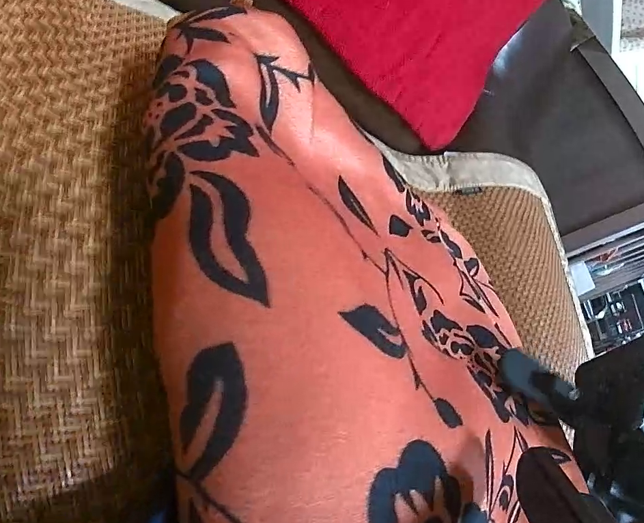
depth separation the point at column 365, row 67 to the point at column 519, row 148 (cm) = 36
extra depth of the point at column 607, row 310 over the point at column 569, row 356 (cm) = 294
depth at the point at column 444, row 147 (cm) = 58
